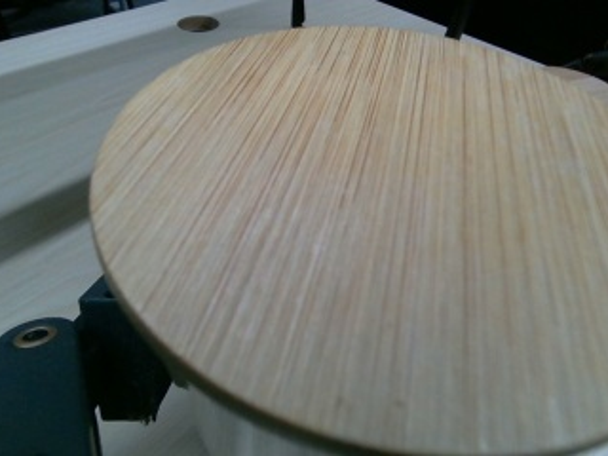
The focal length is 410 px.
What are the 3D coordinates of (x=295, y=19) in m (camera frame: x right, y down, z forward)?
(-0.010, -0.245, 0.484)

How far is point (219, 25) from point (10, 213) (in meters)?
0.335

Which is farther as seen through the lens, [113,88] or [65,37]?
[65,37]

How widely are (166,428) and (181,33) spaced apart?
0.429 metres

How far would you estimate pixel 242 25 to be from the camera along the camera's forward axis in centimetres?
49.5

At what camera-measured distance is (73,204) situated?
0.278 meters

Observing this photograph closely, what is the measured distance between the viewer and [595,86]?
321 millimetres

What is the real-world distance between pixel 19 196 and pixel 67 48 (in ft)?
0.750

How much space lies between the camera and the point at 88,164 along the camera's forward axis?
30.6cm

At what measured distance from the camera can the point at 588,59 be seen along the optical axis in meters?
0.385

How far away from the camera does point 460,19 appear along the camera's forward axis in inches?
14.09

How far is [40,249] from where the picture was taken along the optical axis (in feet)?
0.823

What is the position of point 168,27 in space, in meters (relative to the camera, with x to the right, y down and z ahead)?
(-0.159, -0.234, 0.477)

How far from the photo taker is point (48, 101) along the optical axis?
358 mm

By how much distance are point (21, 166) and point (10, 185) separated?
2.1 cm

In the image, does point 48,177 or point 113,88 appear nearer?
point 48,177

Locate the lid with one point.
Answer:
(399,236)
